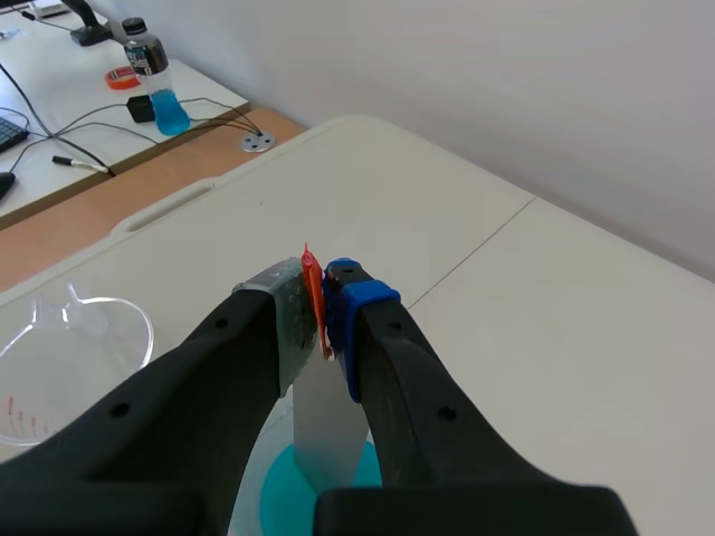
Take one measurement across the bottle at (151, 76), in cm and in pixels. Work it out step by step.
Actual span ≈ 5.7 cm
Endpoints: (141, 81), (168, 70)
Span in pixels = √((168 − 141)² + (81 − 70)²) = 29 px
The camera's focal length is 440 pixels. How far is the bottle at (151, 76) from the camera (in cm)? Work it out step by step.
Distance from the camera = focal length × actual span ÷ span in pixels = 440 × 5.7 ÷ 29 = 86.5 cm
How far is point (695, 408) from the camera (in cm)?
28.9
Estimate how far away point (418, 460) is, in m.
0.06
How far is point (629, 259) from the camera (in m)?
0.38
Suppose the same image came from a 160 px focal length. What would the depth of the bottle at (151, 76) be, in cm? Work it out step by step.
Distance from the camera = focal length × actual span ÷ span in pixels = 160 × 5.7 ÷ 29 = 31.4 cm
